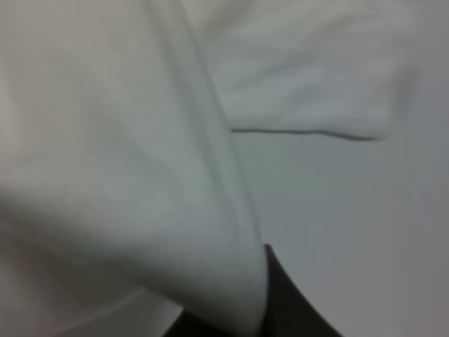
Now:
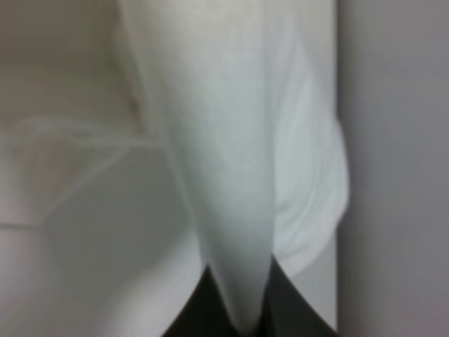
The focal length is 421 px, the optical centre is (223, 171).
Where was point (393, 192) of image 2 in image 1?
out of view
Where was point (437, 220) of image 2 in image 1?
out of view
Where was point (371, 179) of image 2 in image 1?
out of view
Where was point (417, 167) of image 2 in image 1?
out of view
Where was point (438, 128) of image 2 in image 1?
out of view
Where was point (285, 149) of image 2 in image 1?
out of view
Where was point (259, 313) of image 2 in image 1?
on the gripper
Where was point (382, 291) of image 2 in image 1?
out of view
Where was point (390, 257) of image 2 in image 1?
out of view
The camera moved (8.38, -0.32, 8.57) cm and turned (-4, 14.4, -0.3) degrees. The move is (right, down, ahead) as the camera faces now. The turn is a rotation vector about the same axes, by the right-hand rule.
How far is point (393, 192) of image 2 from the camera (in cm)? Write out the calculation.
In image 1: out of view, so can't triangulate
Estimated depth ≈ 29.4 cm
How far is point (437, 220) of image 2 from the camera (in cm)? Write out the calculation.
In image 1: out of view, so can't triangulate
Estimated depth ≈ 27.6 cm
